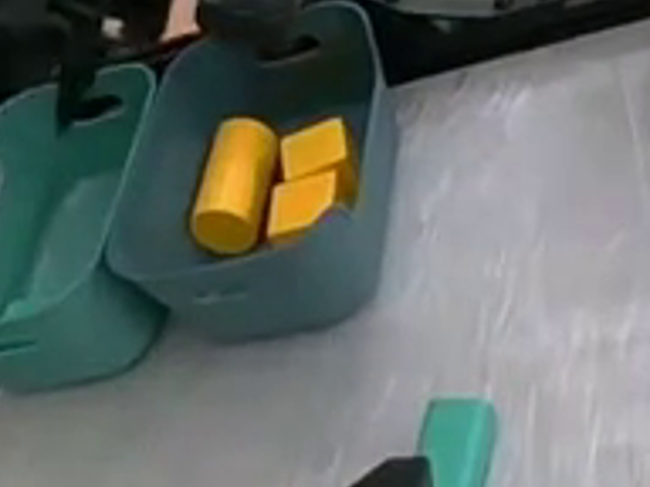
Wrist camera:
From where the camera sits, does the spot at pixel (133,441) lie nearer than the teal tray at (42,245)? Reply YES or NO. YES
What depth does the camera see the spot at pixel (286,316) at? Roughly 46.6 centimetres.
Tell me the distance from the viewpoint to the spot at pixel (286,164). It's roughly 50.8 centimetres from the lens.
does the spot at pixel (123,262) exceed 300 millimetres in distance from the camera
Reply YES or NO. YES
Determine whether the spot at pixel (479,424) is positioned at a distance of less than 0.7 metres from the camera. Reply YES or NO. YES
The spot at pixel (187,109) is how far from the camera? 55.0 centimetres or so.
